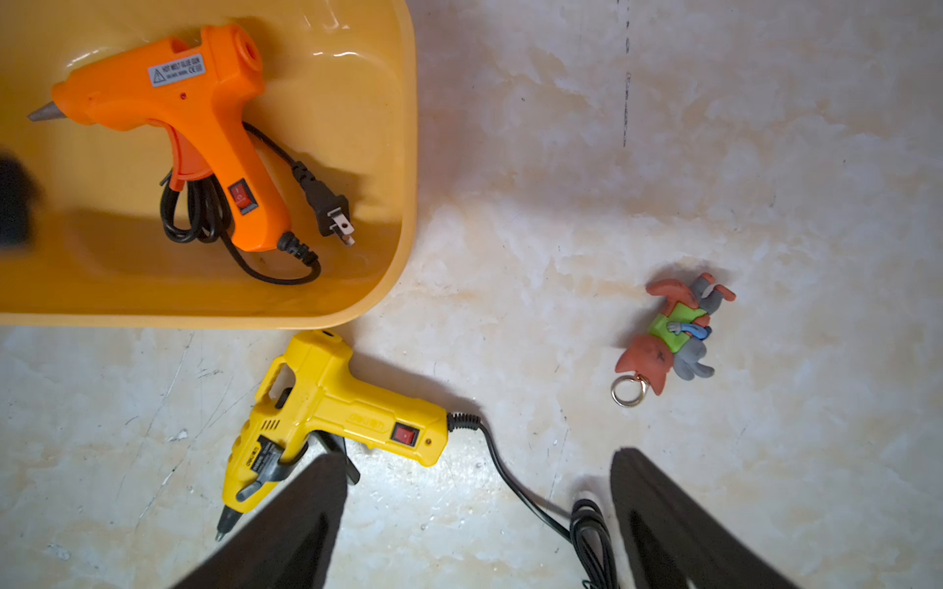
A scanner reads this picture one horizontal line at a time, beginning with the top line. Which of the orange glue gun seen at [194, 117] or the yellow glue gun seen at [327, 408] does it reach first?
Answer:
the orange glue gun
Is the gripper's horizontal pixel coordinate larger or smaller than the orange glue gun seen at [194, 117]'s, when x is measured from the right edge of the camera image?
Answer:
smaller
